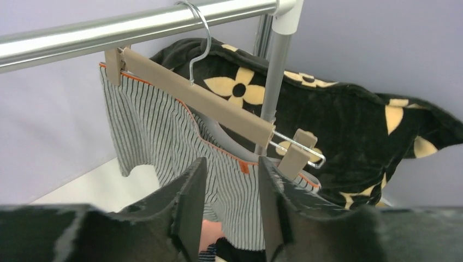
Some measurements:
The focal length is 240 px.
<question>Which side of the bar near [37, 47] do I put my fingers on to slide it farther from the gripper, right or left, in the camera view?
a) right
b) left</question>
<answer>a</answer>
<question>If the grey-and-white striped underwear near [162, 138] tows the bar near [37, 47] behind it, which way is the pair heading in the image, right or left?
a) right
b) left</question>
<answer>a</answer>
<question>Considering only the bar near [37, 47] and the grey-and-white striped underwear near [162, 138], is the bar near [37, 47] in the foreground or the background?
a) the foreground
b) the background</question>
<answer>a</answer>
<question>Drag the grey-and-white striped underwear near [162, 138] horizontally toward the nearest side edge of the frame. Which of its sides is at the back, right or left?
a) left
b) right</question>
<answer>b</answer>
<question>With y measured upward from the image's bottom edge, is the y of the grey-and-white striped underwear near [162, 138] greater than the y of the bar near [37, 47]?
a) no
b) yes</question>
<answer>a</answer>
